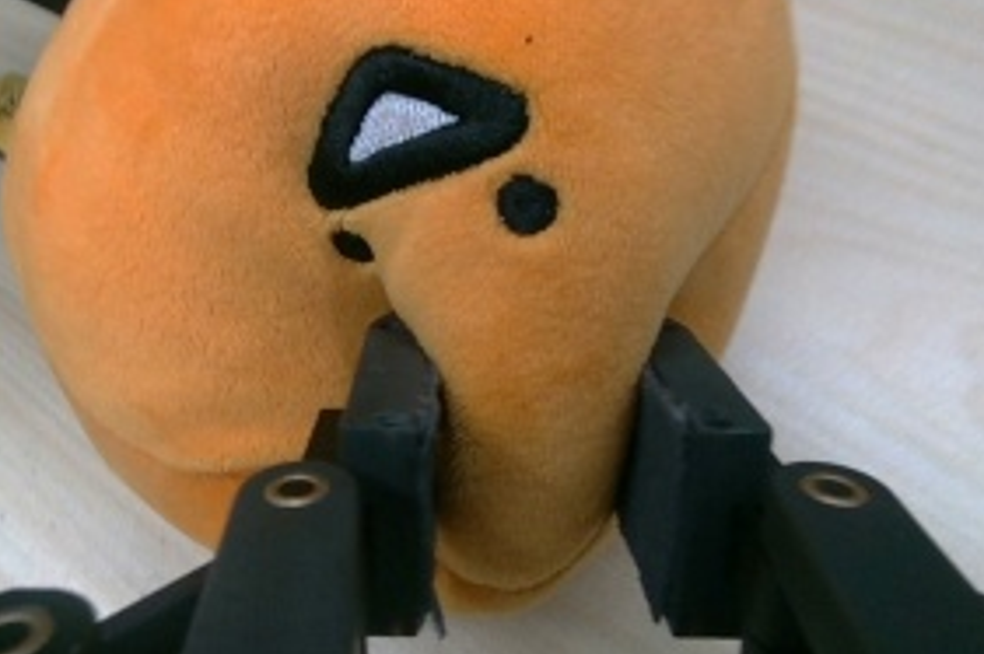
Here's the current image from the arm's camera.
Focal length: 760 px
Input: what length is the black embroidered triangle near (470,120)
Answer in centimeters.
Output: The estimate for the length of the black embroidered triangle near (470,120) is 1.9 cm.
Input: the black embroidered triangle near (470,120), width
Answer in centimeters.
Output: A grasp on the black embroidered triangle near (470,120) requires a jaw opening of about 1.3 cm.
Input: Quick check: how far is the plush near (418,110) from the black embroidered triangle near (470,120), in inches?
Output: A straight line from the plush near (418,110) to the black embroidered triangle near (470,120) would be 0.2 in long.
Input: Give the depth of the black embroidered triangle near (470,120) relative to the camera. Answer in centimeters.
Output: Along the camera's viewing axis, the black embroidered triangle near (470,120) is 7.5 cm out.
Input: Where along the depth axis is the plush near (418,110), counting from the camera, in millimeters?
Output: Along the camera's viewing axis, the plush near (418,110) is 75 mm out.
